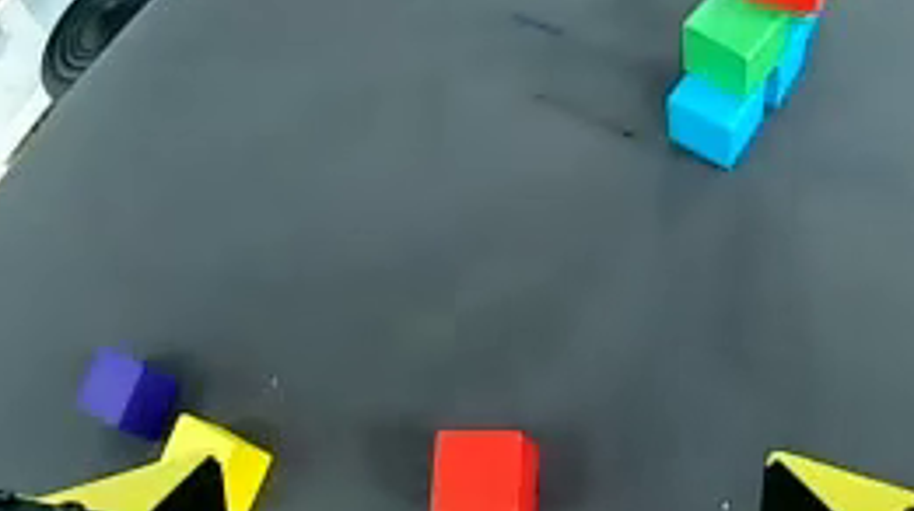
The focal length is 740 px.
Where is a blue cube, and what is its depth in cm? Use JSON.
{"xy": [716, 124], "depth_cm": 27.7}
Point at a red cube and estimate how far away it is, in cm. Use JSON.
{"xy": [481, 467], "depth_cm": 23.3}
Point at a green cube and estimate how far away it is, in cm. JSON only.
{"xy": [730, 36], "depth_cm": 25.6}
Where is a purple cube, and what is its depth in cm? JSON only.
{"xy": [124, 390], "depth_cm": 27.8}
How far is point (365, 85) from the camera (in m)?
0.365
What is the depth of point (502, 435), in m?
0.236
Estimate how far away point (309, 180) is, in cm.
34.4
